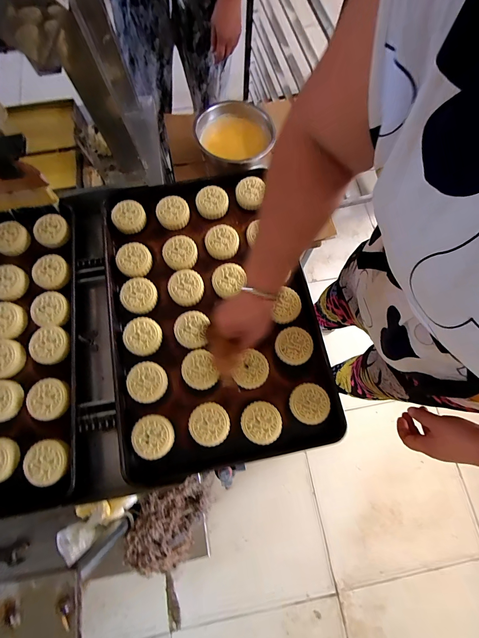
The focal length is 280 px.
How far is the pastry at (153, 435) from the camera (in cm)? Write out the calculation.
Opposite edges: (153, 414), (153, 460)
Physical size ≈ 8.2 cm
Size in pixels = 460 - 414 = 46 px
Distance from the camera = focal length × physical size / size in pixels = 280 × 8.2 / 46 = 49.9 cm
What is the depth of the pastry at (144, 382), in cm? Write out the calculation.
Opposite edges: (147, 361), (147, 404)
Physical size ≈ 8.0 cm
Size in pixels = 404 - 361 = 43 px
Distance from the camera = focal length × physical size / size in pixels = 280 × 8.0 / 43 = 52.1 cm
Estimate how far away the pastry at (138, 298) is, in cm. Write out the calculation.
Opposite edges: (119, 295), (158, 295)
Physical size ≈ 8.0 cm
Size in pixels = 158 - 119 = 39 px
Distance from the camera = focal length × physical size / size in pixels = 280 × 8.0 / 39 = 57.4 cm
